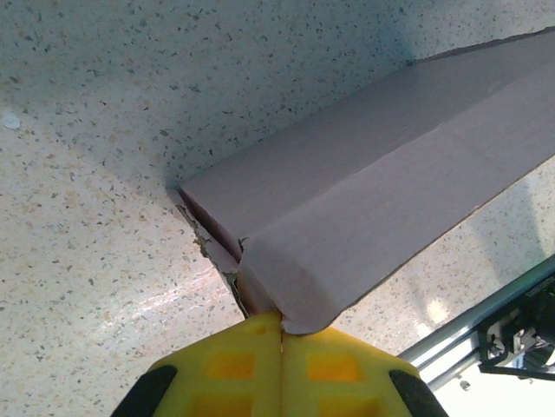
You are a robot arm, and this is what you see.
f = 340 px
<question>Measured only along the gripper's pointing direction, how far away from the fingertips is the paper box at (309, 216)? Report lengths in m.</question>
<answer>Approximately 0.015 metres</answer>
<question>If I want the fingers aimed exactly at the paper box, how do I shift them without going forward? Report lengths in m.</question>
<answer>0.007 metres to the right; 0.028 metres up</answer>
